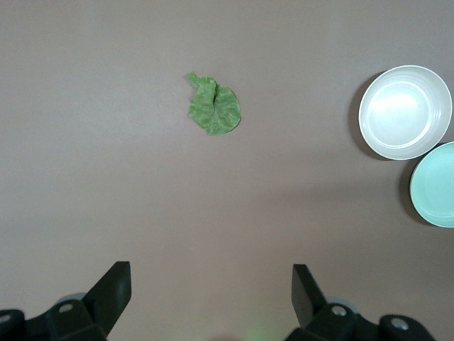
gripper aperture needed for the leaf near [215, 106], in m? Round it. 0.11 meters, roughly.
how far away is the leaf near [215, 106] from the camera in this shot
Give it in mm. Its depth is about 611 millimeters.
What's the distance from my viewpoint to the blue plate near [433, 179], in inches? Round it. The depth is 24 inches.
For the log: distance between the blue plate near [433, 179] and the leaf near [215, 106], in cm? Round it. approx 52 centimeters
